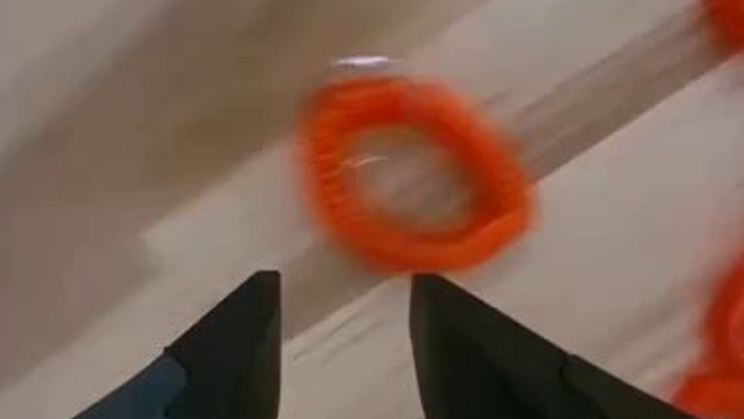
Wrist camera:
Question: Give me the in-plane correction for aiming the gripper at the single orange keychain near (414,173). Give it in centimeters. Return JSON. Use signs: + is right and down.
Answer: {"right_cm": 1.5, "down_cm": -1.2}

Question: How far does the arm still need to advance before the fingertips are even with the single orange keychain near (414,173) in centimeters? Return JSON.
Answer: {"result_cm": 3.8}

